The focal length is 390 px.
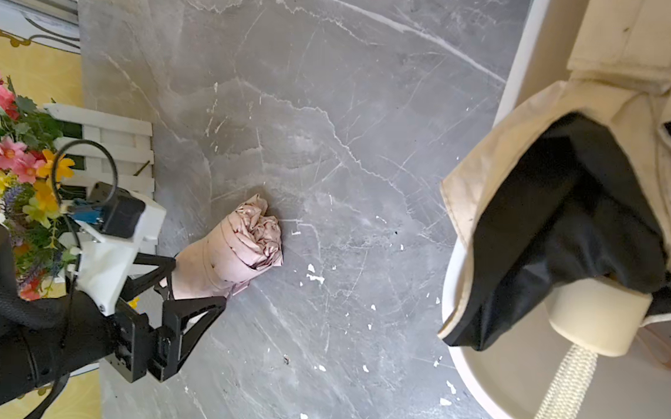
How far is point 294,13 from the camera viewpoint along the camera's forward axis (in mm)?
436

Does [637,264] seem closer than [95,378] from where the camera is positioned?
Yes

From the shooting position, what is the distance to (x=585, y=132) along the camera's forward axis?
111mm

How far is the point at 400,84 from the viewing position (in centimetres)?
35.3

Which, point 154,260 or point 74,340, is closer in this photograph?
point 74,340

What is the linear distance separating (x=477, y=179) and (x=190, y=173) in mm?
481

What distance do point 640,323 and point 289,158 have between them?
352mm

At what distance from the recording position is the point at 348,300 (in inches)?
14.85

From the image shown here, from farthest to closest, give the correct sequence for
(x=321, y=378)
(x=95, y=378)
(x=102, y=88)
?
(x=95, y=378) > (x=102, y=88) > (x=321, y=378)

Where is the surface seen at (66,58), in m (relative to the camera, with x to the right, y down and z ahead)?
(-0.490, -0.253, 0.786)

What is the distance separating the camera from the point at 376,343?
0.36 metres

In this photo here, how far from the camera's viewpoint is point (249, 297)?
0.47 m

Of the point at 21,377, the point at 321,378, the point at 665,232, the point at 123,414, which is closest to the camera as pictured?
the point at 665,232

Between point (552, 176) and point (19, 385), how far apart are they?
35.6 cm

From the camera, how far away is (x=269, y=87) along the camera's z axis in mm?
455

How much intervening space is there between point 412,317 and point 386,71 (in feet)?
0.67

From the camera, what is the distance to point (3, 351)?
0.915ft

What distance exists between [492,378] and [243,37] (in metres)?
0.44

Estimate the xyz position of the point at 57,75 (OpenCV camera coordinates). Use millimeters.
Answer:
(-499, -220, 772)

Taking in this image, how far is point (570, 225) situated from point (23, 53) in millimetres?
900

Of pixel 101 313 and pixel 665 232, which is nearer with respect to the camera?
pixel 665 232

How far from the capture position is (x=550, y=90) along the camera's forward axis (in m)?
0.13

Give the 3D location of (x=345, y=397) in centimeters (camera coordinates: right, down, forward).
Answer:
(1.1, 17.4, 37.5)
